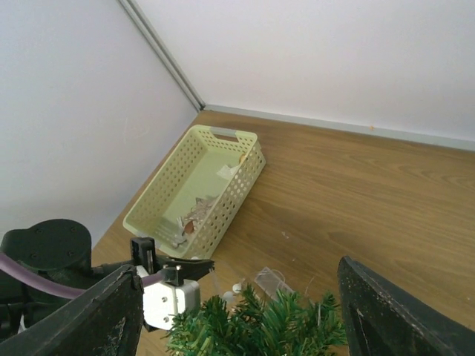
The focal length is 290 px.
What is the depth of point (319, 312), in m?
0.31
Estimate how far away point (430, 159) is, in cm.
50.4
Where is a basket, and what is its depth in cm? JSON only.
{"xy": [211, 170], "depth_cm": 72.3}
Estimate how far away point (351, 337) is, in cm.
8.5
